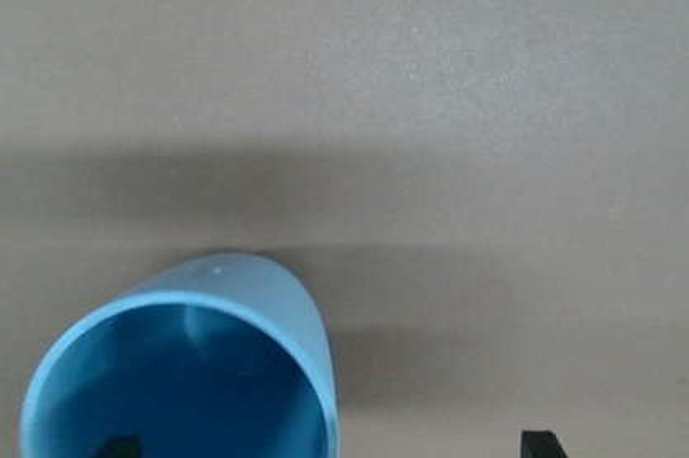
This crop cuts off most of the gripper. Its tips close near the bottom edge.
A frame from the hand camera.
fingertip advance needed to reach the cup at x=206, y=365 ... 90mm
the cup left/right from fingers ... 55mm left
